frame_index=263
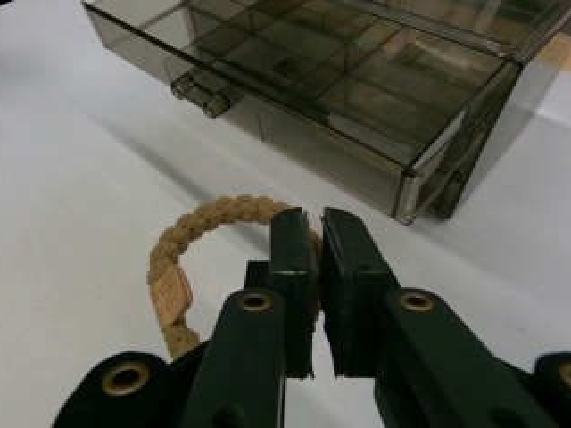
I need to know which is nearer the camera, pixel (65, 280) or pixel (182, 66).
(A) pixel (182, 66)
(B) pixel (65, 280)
A
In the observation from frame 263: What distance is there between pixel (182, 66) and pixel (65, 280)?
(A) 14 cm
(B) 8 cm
A
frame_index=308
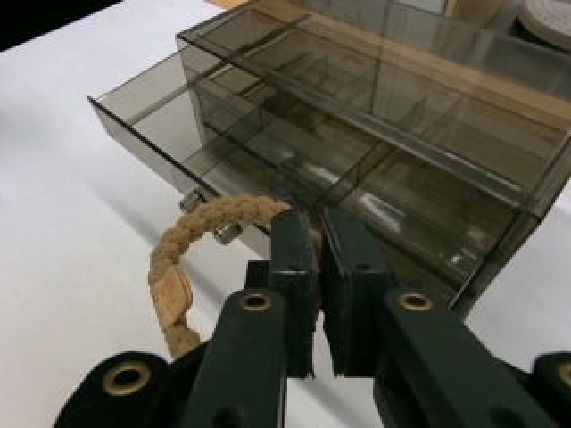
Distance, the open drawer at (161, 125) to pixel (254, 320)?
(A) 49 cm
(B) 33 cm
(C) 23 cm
C
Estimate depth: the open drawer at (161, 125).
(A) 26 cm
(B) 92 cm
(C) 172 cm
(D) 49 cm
A
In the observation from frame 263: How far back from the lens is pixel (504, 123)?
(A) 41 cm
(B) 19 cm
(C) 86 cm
B
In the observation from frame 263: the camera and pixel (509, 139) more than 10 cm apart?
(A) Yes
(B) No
A
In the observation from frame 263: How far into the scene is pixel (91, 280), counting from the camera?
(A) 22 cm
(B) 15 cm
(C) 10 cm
A
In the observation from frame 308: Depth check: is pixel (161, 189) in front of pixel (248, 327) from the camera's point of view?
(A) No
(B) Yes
A
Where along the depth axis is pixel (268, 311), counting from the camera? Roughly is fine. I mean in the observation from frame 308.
7 cm.
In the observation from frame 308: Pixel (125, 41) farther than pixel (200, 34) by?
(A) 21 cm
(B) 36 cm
A
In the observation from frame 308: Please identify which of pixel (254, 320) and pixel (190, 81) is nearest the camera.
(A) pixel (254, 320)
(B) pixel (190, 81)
A
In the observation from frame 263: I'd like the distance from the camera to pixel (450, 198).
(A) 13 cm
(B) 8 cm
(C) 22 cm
C
